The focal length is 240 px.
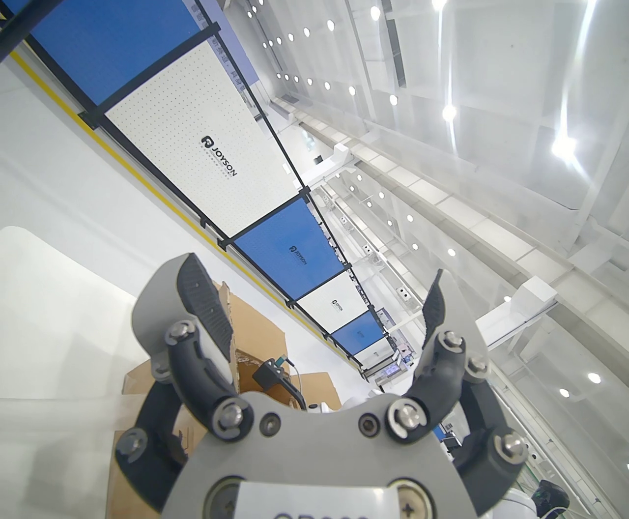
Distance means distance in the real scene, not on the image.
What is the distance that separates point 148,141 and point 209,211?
751mm

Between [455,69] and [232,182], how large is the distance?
5.172 meters

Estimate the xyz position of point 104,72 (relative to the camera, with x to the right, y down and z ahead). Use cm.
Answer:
(-158.3, -136.8, 155.7)

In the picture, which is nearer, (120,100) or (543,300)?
(120,100)

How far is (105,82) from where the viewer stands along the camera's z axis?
1.593 m

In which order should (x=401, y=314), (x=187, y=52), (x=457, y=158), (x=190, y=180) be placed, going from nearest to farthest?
(x=187, y=52) → (x=190, y=180) → (x=457, y=158) → (x=401, y=314)

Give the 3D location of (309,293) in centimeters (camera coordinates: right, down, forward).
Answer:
(-17.0, 52.7, 360.9)

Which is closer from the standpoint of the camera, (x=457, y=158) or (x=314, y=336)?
(x=314, y=336)

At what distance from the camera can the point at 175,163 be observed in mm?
2005

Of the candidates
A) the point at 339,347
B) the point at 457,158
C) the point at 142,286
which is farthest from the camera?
the point at 457,158

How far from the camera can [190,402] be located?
0.065m

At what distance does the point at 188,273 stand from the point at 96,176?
2.032 m

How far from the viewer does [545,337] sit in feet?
17.196

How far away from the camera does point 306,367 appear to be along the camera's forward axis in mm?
2884

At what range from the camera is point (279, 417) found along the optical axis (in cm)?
6.1

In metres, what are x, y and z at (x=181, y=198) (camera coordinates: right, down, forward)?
(-1.312, -0.575, 2.167)

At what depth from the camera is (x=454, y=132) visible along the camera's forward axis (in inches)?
208.61

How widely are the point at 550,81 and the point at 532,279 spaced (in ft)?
11.234

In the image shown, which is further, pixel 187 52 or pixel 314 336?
pixel 314 336

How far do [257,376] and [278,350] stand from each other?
0.248 metres

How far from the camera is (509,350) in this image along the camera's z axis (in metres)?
6.552

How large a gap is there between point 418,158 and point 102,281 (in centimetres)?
754.2

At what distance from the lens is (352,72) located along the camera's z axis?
6.601 metres
